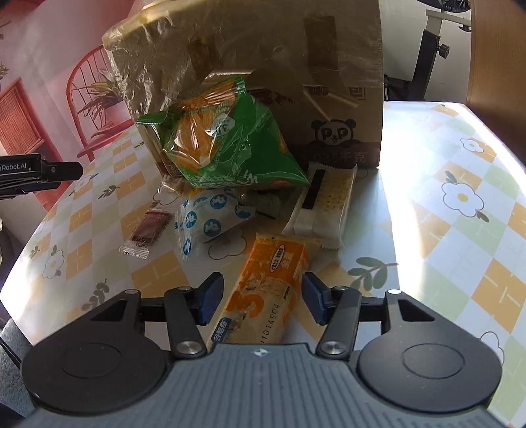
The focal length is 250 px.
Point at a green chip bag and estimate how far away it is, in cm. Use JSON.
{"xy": [222, 137], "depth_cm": 16.6}
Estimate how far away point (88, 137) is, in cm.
74.0
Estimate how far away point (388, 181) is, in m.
0.242
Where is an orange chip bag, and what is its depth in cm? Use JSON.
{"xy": [265, 295], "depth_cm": 15.4}
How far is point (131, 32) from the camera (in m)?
0.174
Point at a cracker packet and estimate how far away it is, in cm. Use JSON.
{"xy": [320, 211], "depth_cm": 20.8}
